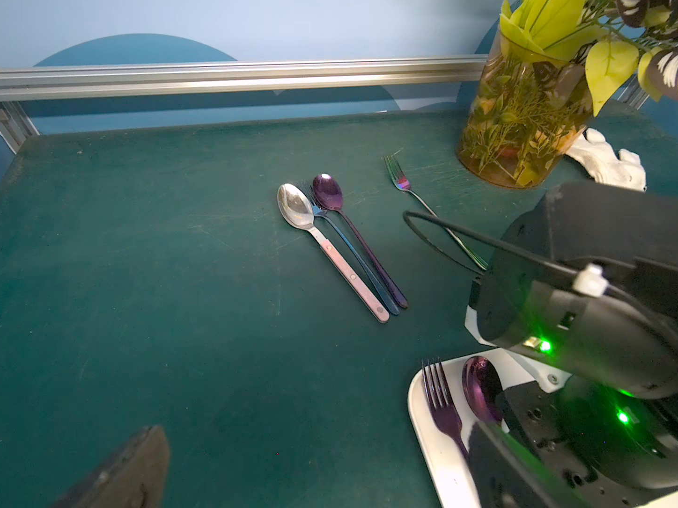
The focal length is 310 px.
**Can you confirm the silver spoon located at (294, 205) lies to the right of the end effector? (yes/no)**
no

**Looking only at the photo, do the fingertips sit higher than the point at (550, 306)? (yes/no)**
No.

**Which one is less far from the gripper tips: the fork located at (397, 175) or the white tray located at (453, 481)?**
Looking at the fork located at (397, 175) and the white tray located at (453, 481), the one closer to the robot's fingers is the white tray.

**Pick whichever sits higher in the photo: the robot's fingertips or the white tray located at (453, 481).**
In the photo, the robot's fingertips appear higher than the white tray located at (453, 481).

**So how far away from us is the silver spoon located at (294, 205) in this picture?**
The estimated depth of the silver spoon located at (294, 205) from the camera is 15.4 inches.

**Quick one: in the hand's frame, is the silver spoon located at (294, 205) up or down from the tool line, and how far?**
The gripper's vertical error to the silver spoon located at (294, 205), expressed in its own frame, is 1.8 inches down.

